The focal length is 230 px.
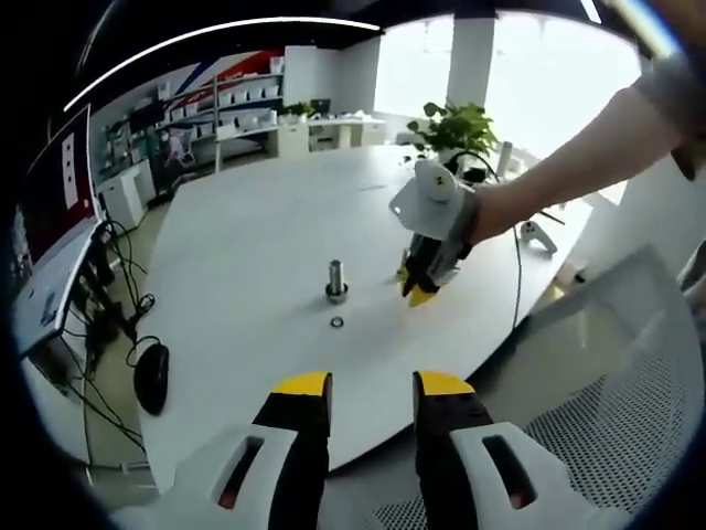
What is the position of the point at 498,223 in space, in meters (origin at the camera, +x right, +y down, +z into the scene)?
(0.147, -0.052, 0.233)

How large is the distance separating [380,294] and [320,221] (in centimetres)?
25.9

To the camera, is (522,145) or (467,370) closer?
(467,370)

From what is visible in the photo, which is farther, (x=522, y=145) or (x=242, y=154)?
(x=242, y=154)

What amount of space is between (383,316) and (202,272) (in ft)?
1.18

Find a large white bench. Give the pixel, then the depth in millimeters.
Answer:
[254, 254], 426 millimeters

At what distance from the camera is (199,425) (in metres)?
0.18

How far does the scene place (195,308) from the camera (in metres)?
0.31

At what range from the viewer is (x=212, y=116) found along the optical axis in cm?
321.3

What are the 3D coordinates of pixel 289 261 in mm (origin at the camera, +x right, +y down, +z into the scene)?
(-147, -16, 419)

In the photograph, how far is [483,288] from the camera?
39.5 centimetres

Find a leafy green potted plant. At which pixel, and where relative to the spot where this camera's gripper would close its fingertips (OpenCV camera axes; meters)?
(453, 124), offset (0.361, -0.662, 0.673)

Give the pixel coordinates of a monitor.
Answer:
(61, 188)

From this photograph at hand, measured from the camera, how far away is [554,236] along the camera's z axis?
1.985 ft

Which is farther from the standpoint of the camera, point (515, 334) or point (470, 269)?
point (470, 269)

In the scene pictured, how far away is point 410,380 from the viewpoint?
0.867 feet

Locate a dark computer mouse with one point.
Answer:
(152, 373)

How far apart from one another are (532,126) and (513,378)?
267.5 cm

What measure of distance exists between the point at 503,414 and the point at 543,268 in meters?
0.40

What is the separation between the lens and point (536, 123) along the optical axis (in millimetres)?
1606

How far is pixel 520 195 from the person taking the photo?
0.21 meters
